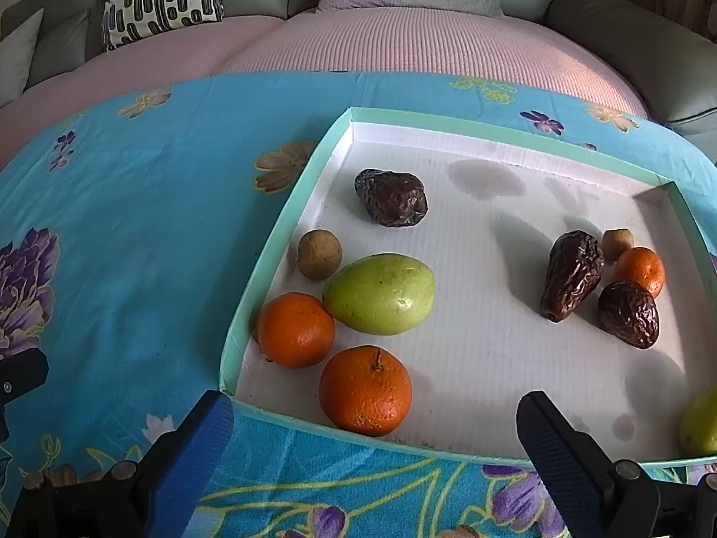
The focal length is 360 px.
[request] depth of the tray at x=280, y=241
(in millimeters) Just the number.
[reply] 190
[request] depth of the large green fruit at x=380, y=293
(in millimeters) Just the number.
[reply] 158
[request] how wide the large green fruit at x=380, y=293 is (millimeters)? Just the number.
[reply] 52
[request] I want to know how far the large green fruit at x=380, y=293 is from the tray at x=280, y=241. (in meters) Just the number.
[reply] 0.068
